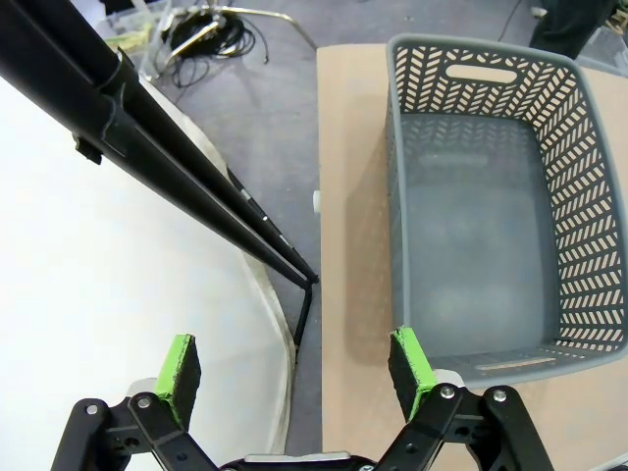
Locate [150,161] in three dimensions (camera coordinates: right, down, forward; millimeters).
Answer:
(-105, -48, 208)

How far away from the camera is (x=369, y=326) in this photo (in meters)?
0.358

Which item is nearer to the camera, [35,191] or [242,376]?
[35,191]

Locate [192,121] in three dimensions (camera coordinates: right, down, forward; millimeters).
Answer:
(-536, -511, 1459)

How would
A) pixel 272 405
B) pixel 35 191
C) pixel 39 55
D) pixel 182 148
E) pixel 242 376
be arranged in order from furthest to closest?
1. pixel 272 405
2. pixel 242 376
3. pixel 35 191
4. pixel 182 148
5. pixel 39 55

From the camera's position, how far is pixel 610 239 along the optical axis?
0.838 feet

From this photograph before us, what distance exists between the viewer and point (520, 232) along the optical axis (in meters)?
0.362

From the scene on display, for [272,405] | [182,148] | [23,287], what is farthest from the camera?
[272,405]

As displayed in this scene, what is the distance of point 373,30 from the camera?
58.33 inches

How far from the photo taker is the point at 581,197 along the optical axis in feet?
0.988

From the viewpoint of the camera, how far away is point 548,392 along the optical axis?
323 millimetres

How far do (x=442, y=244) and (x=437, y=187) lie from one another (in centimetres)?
6.5

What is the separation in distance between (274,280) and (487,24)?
5.396 feet

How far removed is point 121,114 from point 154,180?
0.065 meters

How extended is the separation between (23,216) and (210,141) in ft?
3.802

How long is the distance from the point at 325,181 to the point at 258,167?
3.357 feet

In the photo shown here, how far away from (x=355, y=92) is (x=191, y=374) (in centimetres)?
39.4

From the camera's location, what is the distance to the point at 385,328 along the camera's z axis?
0.357 metres

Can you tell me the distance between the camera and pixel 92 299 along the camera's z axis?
39.7 cm

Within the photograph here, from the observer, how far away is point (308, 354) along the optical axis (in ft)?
3.840

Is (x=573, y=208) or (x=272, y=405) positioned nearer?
(x=573, y=208)

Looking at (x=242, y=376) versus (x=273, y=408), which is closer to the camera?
(x=242, y=376)

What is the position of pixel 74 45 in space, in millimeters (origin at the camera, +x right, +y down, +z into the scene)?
(-119, -95, 129)
